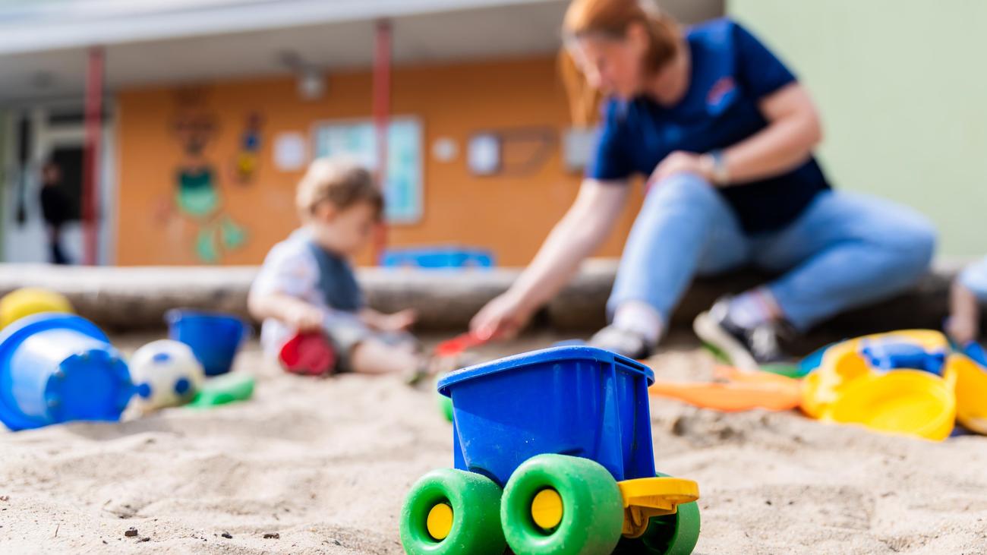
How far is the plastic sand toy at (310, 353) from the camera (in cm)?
247.9
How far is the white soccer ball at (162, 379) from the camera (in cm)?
188.9
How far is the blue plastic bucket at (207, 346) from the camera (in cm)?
239.1
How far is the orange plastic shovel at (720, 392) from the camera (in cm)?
170.2
